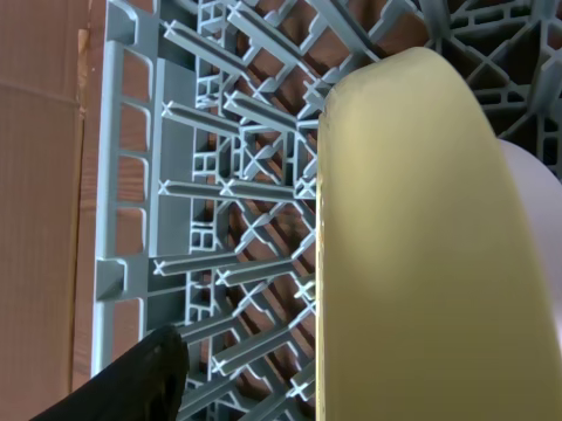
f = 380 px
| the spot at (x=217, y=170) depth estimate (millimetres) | 323 |
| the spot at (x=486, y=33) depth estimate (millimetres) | 227 |
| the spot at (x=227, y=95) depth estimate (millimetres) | 224 |
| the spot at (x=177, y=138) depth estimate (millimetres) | 319 |
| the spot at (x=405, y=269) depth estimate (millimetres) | 72 |
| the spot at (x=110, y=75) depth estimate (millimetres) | 270 |
